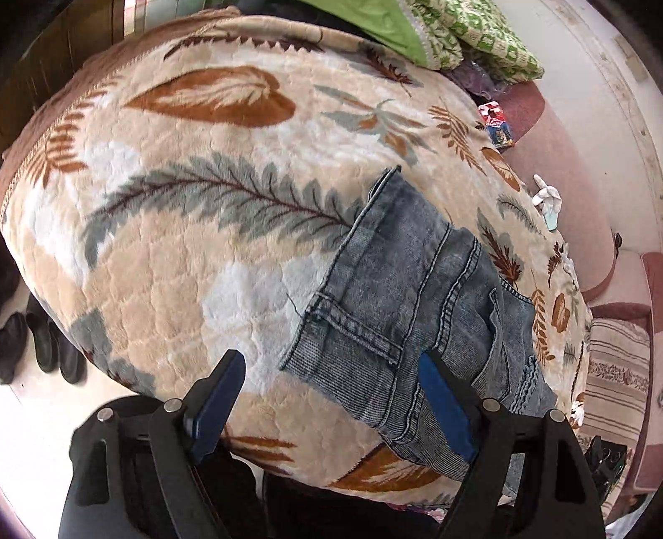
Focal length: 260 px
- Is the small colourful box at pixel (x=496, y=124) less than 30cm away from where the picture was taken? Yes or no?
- No
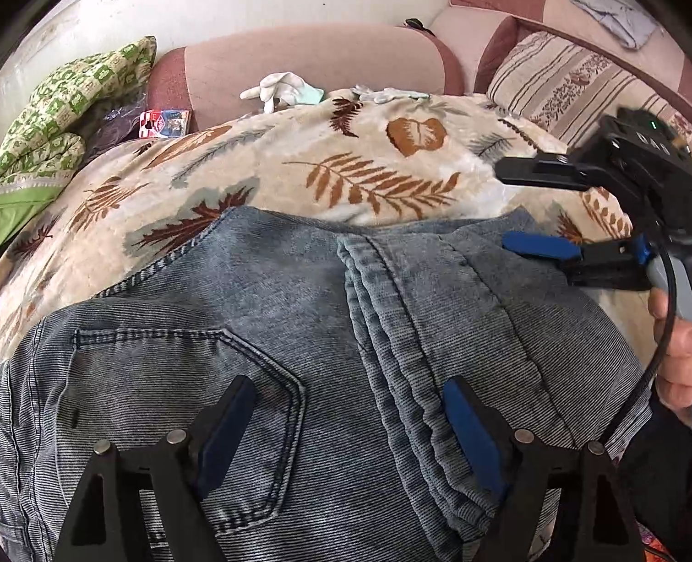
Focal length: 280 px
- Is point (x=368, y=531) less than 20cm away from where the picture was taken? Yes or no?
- Yes
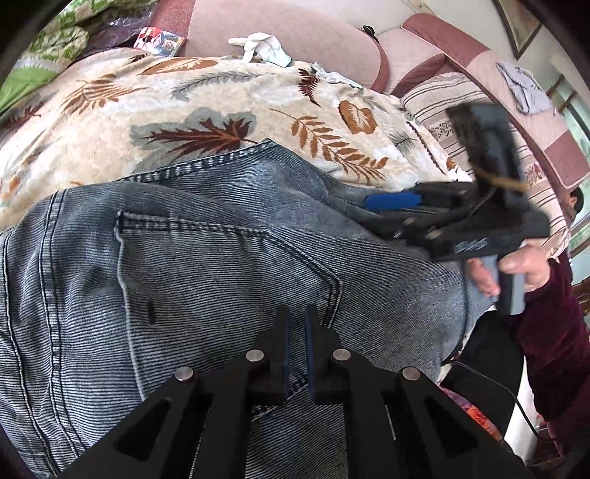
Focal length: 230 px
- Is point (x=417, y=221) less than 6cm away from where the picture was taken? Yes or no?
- No
